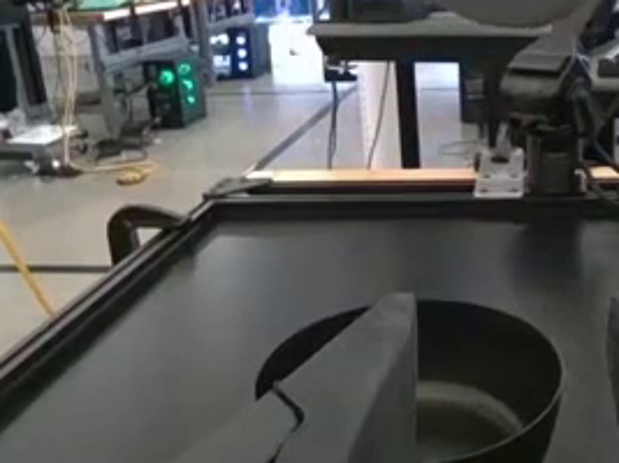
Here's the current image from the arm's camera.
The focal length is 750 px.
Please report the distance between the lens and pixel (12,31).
In camera coordinates, pixel (12,31) has a depth of 488.3cm.
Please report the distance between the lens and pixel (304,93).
From the lens, pixel (304,93) is about 597.6cm away.
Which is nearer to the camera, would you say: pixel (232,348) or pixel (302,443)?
Measured from the camera, the closer of pixel (232,348) and pixel (302,443) is pixel (302,443).
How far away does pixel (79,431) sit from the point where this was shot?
The distance from the camera to pixel (79,431) is 48.9cm.
